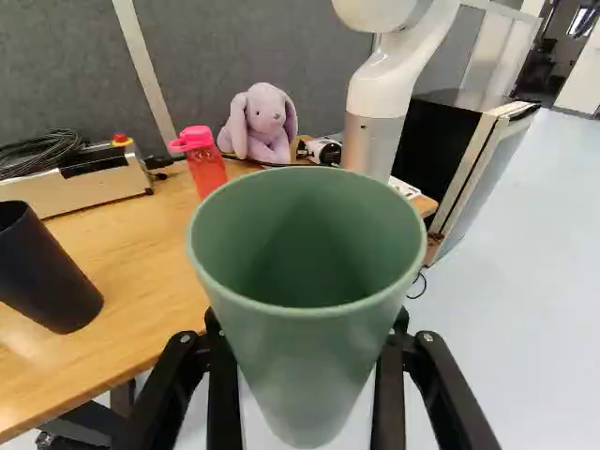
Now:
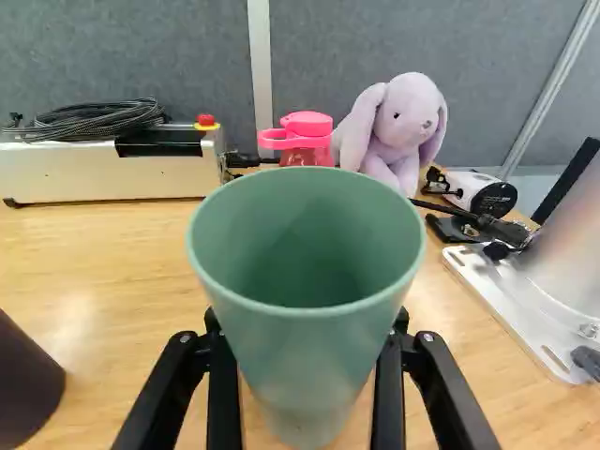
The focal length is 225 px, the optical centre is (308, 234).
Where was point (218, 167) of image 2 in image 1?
[142, 170]
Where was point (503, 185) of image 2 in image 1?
[332, 144]
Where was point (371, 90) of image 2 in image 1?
[237, 98]
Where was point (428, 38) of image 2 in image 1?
[274, 47]
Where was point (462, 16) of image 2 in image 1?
[293, 27]
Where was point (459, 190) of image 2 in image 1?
[312, 152]
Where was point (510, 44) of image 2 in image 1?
[334, 41]
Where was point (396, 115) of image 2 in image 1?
[257, 113]
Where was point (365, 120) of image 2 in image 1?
[239, 119]
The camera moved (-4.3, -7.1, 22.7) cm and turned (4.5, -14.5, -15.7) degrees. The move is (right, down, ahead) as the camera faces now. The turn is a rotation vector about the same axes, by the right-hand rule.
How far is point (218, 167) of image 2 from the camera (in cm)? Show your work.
Same point in image 1: (142, 170)
Lens distortion: small
Without the rotation = (142, 170) rotated by (-4.5, 14.5, 15.7) degrees = (236, 166)
Shift in x = 236 - 218 = 18 px
Pixels from centre = 236 - 308 = -72 px
Depth = (focal length * move right - pixels from centre * move ahead) / shift = (225 * (-4.3) - (-72) * 22.7) / 18 = (-967.5 - (-1634.4)) / 18 = 666.9 / 18 = 37.0 cm
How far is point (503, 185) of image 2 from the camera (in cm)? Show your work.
Same point in image 1: (332, 144)
Lens distortion: small
Without the rotation = (332, 144) rotated by (-4.5, 14.5, 15.7) degrees = (413, 176)
Shift in x = 413 - 503 = -90 px
Pixels from centre = 413 - 308 = 105 px
Depth = (focal length * move right - pixels from centre * move ahead) / shift = (225 * (-4.3) - 105 * 22.7) / (-90) = (-967.5 - 2383.5) / (-90) = -3351 / (-90) = 37.2 cm
